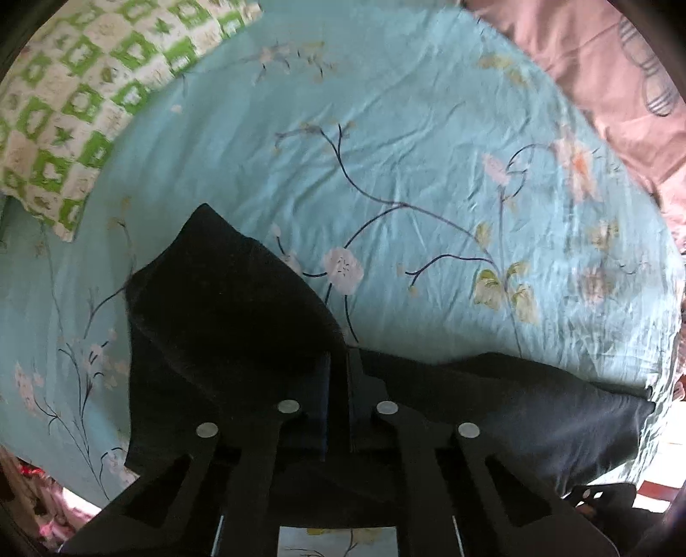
Give me the range from the camera to the point at <128, 204>. Answer in centimeters.
Answer: About 16.8 centimetres from the camera.
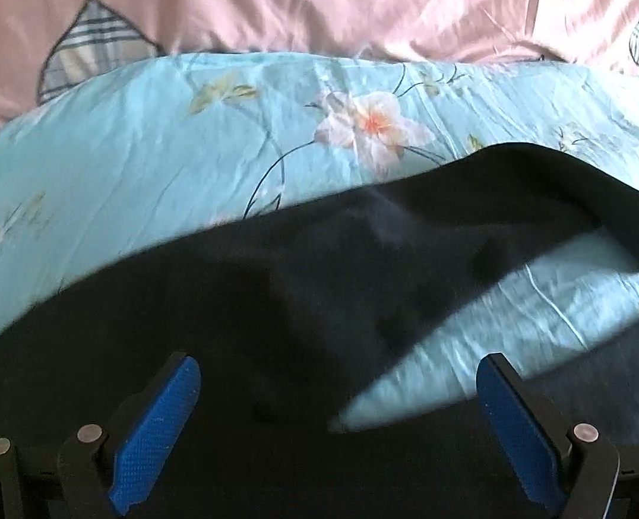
Give me the range from the camera to the point at <69, 176>. Answer in centimeters.
Answer: About 30.2 centimetres from the camera.
